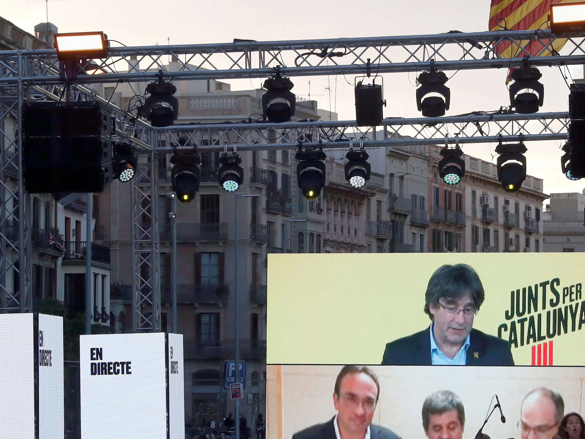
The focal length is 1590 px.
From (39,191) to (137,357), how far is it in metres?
2.70

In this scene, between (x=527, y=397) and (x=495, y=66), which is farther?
(x=527, y=397)

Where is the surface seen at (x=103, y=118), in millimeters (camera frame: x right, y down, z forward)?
(-2483, -1335, 20951)

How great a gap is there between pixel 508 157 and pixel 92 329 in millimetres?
42655

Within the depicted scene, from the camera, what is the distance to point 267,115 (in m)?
21.9

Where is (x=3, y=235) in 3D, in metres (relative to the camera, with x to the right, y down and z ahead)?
(-3.77, 0.21, 20.77)

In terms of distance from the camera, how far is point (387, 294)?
92.6 ft

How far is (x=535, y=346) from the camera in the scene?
2773 cm

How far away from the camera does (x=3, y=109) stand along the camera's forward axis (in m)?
20.6

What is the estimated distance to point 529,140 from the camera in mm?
24614

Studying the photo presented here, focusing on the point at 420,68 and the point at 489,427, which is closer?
the point at 420,68

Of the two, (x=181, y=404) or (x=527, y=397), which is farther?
(x=527, y=397)

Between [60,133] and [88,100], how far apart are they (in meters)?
0.81

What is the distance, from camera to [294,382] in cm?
2826

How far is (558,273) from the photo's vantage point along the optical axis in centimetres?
2780

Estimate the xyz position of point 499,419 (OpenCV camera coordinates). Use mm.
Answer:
(3539, 3416, 27287)

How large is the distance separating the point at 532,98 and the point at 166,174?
5823 cm

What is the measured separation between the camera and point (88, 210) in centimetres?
4304

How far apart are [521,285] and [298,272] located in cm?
398

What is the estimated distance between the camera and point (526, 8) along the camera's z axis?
24051 millimetres

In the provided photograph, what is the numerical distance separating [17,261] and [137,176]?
114 ft
